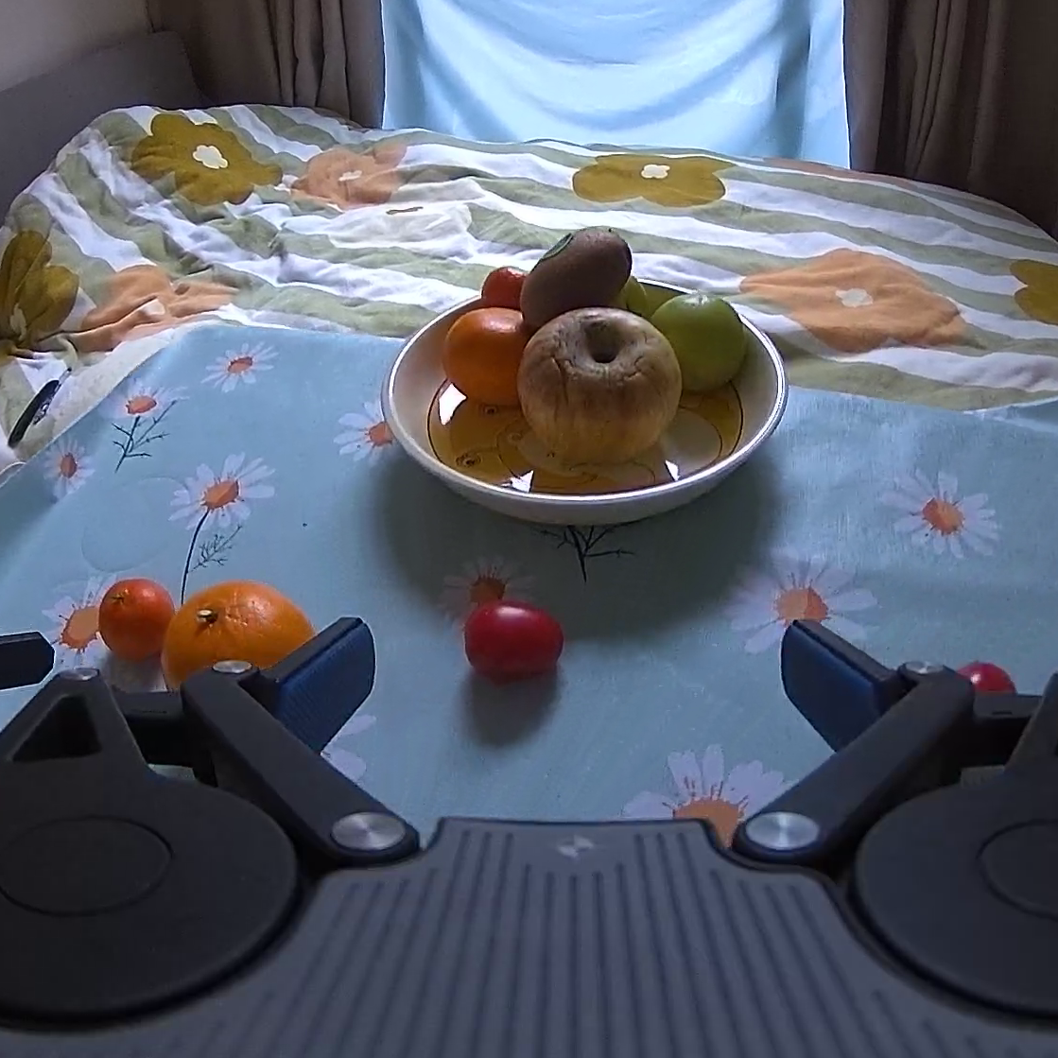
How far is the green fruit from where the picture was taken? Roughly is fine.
It's roughly 14 inches from the lens.

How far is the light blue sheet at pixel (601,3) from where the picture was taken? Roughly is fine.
It's roughly 53 inches from the lens.

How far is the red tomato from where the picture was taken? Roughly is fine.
It's roughly 9 inches from the lens.

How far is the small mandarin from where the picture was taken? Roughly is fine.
It's roughly 10 inches from the lens.

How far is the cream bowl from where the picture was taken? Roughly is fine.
It's roughly 12 inches from the lens.

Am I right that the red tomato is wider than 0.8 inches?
yes

